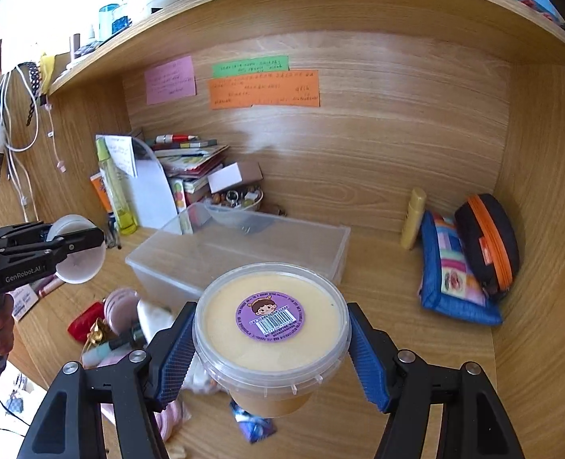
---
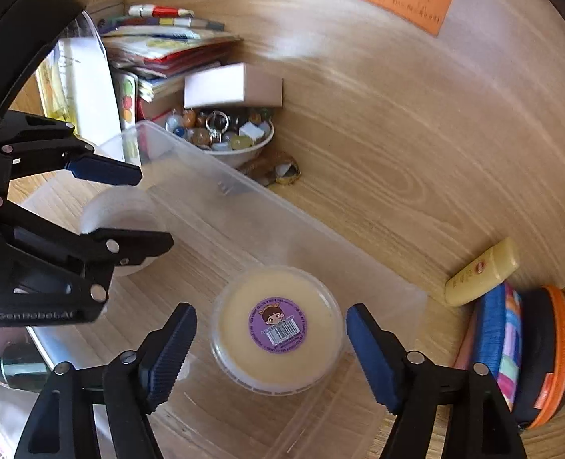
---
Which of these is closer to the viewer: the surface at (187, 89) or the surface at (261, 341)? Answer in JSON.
{"result": "surface at (261, 341)"}
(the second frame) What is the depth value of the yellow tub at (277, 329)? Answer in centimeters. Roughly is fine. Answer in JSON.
{"result_cm": 11}
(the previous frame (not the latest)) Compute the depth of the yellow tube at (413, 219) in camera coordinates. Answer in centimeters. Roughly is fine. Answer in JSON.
{"result_cm": 35}
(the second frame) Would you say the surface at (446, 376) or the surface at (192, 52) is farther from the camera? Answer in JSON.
{"result": "surface at (192, 52)"}
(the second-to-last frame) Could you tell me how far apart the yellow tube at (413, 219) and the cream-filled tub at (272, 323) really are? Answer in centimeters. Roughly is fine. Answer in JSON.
{"result_cm": 33}
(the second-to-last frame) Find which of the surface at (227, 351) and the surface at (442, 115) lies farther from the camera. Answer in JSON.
{"result": "surface at (442, 115)"}
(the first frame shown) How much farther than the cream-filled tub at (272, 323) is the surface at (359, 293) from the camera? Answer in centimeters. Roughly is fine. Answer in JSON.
{"result_cm": 22}
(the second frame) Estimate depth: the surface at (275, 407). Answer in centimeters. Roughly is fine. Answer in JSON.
{"result_cm": 14}
